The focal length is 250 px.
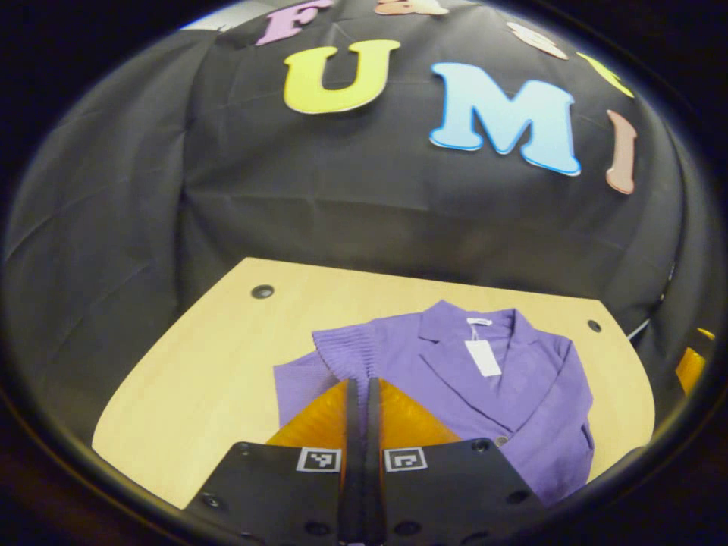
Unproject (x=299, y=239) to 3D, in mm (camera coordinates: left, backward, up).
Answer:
(201, -737, 121)

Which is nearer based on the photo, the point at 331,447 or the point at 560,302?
the point at 331,447

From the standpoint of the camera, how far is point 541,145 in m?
0.391

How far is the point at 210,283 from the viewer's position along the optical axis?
1012mm

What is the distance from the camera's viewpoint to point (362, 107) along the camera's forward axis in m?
0.489

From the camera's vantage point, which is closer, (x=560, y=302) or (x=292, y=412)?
(x=292, y=412)

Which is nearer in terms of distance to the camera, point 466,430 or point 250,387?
point 466,430

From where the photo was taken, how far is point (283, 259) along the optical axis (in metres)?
0.800

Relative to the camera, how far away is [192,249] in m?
0.928

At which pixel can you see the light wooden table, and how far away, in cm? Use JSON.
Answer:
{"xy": [210, 356], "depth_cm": 37.2}

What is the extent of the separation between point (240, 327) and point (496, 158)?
0.726 m

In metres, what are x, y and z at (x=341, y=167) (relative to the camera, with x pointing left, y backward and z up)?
(0.059, -0.592, 0.322)

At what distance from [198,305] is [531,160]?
921mm

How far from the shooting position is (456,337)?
444 millimetres

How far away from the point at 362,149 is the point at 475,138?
284mm

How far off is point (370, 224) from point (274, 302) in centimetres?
33.6

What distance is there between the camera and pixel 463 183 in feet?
1.667

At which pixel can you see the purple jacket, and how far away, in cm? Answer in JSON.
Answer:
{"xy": [484, 387], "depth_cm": 33.1}

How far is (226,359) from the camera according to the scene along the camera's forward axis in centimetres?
37.2
